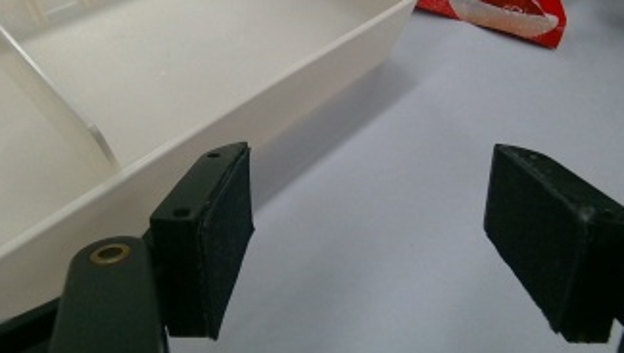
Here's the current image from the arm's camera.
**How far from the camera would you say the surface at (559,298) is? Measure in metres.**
Roughly 0.074 m.

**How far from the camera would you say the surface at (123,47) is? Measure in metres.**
Roughly 0.204 m.

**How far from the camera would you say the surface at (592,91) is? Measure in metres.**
Roughly 0.241 m.

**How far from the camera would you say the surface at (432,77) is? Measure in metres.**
Roughly 0.228 m.

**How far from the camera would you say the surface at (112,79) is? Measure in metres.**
Roughly 0.193 m.

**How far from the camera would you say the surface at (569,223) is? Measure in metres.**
Roughly 0.072 m.

